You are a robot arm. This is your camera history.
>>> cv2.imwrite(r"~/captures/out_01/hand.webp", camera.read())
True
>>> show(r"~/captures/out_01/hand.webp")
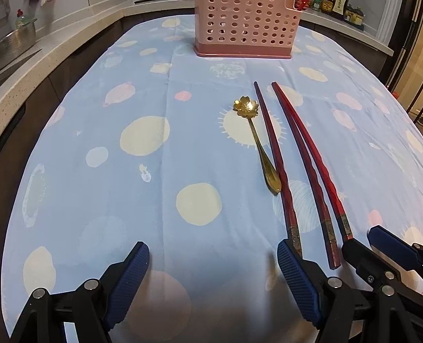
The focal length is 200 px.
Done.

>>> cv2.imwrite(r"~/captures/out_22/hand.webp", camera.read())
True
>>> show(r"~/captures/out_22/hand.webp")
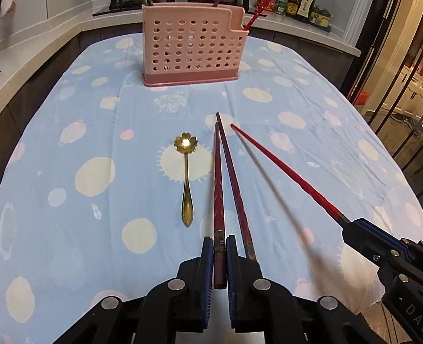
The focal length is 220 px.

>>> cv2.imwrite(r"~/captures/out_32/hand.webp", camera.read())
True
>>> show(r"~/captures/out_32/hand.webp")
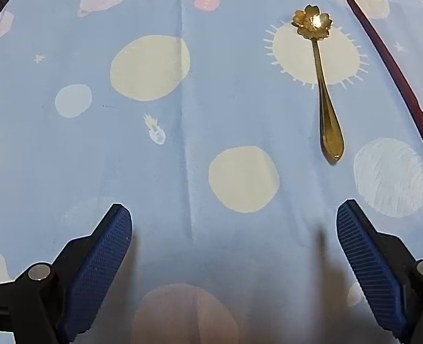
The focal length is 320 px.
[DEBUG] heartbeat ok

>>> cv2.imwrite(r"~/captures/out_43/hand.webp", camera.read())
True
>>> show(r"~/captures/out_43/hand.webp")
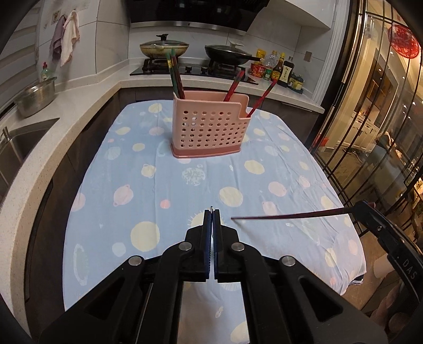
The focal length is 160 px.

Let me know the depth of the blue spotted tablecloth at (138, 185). 30.6 cm
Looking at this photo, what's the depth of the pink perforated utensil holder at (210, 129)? 35.2 cm
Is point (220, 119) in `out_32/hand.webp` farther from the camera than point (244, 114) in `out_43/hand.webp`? No
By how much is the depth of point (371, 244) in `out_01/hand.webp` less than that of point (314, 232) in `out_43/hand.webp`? 16.4 cm
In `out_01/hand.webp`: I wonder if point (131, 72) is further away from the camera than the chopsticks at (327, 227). Yes
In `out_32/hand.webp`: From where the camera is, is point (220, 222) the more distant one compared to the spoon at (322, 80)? No
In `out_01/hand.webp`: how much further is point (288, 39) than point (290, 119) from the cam 8.9 cm
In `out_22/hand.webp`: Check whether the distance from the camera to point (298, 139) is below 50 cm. Yes
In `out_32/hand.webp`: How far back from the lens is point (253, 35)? 19.8 cm
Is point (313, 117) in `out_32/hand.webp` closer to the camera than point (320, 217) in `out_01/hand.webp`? No
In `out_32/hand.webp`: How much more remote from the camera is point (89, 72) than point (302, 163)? 2.9 cm
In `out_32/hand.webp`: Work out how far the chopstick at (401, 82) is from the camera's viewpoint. 18.0 cm
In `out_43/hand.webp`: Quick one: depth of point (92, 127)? 44.6 cm
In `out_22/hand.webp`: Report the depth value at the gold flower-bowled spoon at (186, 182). 23.3 cm
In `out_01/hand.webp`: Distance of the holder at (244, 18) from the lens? 25.8 cm
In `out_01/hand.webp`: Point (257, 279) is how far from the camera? 11.8 cm
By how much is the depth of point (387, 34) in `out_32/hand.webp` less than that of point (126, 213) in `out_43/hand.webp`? 5.9 cm
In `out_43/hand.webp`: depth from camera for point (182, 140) 36.1 cm
